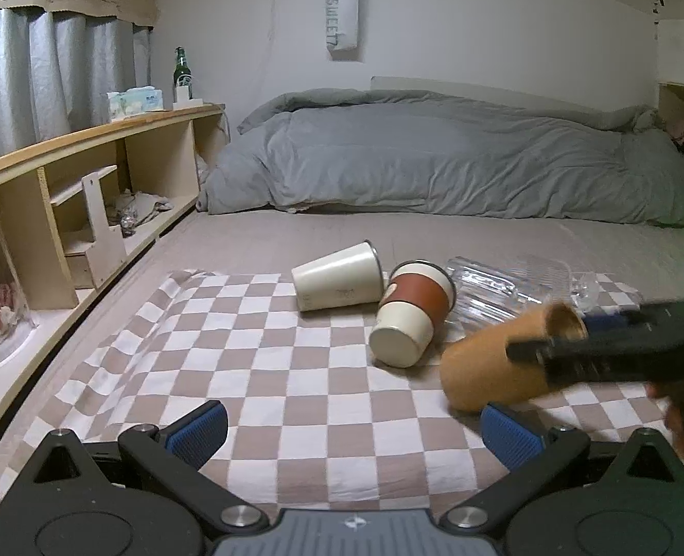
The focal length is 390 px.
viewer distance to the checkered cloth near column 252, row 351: 17 inches
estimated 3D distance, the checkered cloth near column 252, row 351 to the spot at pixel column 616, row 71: 73 inches
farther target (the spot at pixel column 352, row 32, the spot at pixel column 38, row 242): the spot at pixel column 352, row 32
